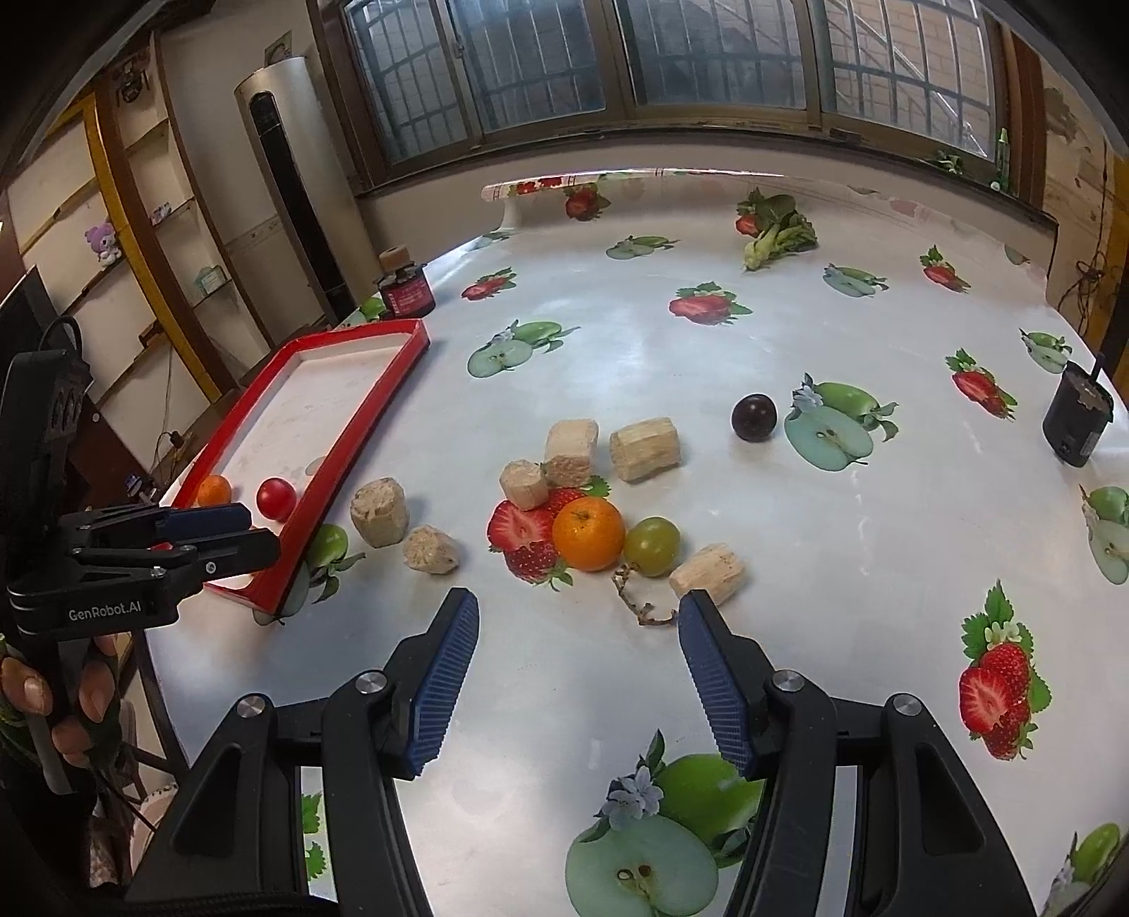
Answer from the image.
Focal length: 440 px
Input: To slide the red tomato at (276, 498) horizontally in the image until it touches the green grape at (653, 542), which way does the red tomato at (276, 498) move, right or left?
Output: Right.
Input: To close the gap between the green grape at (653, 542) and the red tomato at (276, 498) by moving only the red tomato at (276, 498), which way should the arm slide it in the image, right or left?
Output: Right.
